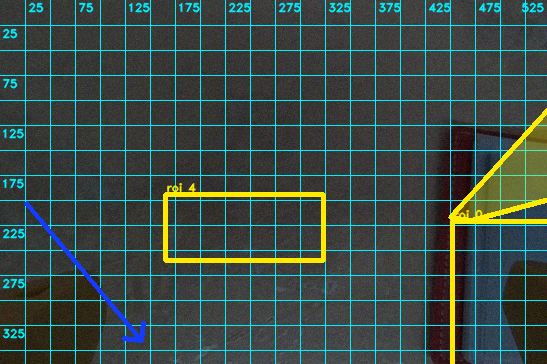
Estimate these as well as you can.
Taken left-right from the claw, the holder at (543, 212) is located 0.11 meters right.
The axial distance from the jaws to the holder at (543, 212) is 0.08 meters.
